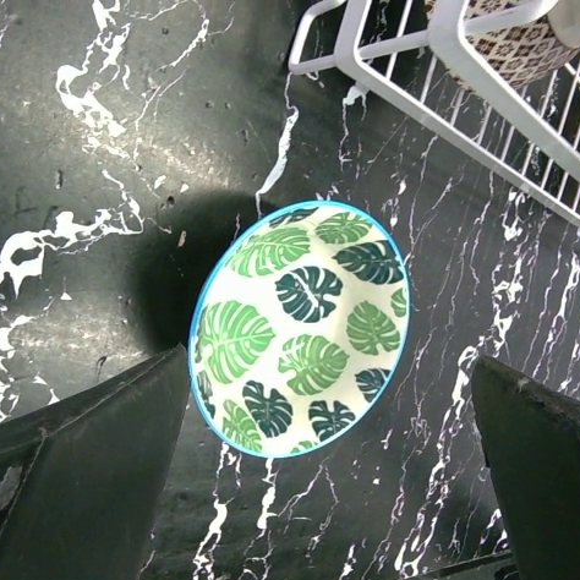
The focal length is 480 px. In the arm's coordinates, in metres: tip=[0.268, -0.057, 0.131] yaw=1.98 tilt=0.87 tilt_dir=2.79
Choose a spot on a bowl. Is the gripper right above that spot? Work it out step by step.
Bowl: pixel (300, 323)
Spot straight below the gripper: (183, 283)
Gap right in the picture ≈ 0.061 m
Gap up in the picture ≈ -0.031 m
Picture right, in the arm's axes = (cos(yaw), sin(yaw)) = (cos(1.98), sin(1.98)) = (-0.398, 0.917)
Picture up, in the arm's axes = (-sin(yaw), cos(yaw)) = (-0.917, -0.398)
Move = gap right · picture right + gap up · picture up = 0.061 · (-0.398, 0.917) + (-0.031) · (-0.917, -0.398) = (0.004, 0.068) m
New position = tip + move = (0.268, -0.057) + (0.004, 0.068) = (0.272, 0.011) m
Length of the move = √(0.004² + 0.068²) = 0.068 m
Lined up (within 0.02 m)? 0.068 ≥ 0.02, so no
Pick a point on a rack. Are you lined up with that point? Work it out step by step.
Rack: pixel (572, 152)
Spot straight below the gripper: (183, 283)
Gap right in the picture ≈ 0.140 m
Gap up in the picture ≈ 0.062 m
Picture right, in the arm's axes = (cos(yaw), sin(yaw)) = (cos(1.98), sin(1.98)) = (-0.398, 0.917)
Picture up, in the arm's axes = (-sin(yaw), cos(yaw)) = (-0.917, -0.398)
Move = gap right · picture right + gap up · picture up = 0.140 · (-0.398, 0.917) + 0.062 · (-0.917, -0.398) = (-0.113, 0.104) m
New position = tip + move = (0.268, -0.057) + (-0.113, 0.104) = (0.155, 0.047) m
Length of the move = √((-0.113)² + 0.104²) = 0.154 m
Lined up (within 0.02 m)? 0.154 ≥ 0.02, so no
